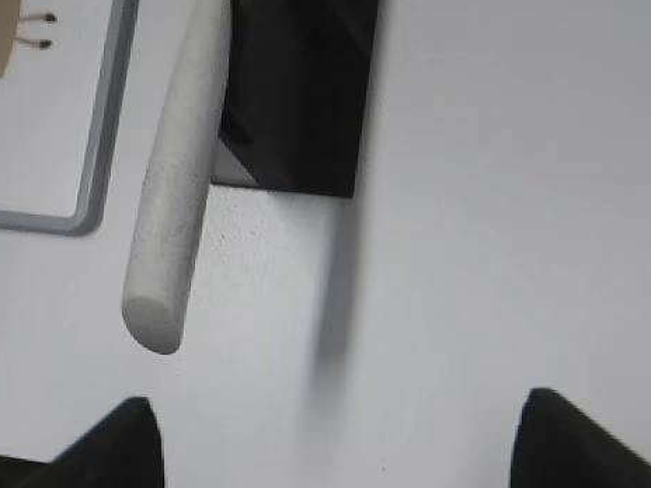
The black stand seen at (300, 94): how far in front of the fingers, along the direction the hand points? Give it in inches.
9.9
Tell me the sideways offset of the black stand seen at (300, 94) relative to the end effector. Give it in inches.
left 0.6
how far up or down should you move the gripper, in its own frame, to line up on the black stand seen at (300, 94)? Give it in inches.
up 1.1
